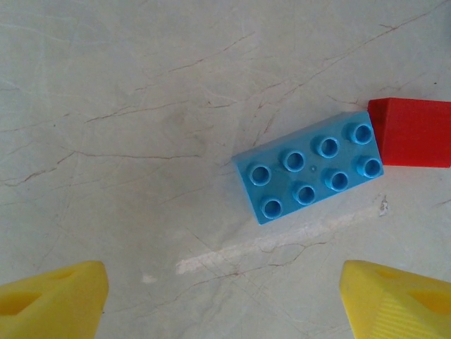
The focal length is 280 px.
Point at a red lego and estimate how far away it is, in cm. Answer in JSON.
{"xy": [412, 128], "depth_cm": 12.9}
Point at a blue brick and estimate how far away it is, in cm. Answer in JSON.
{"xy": [304, 167], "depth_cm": 12.2}
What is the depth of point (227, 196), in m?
0.142
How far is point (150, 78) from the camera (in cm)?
12.8
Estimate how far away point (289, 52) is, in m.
0.132
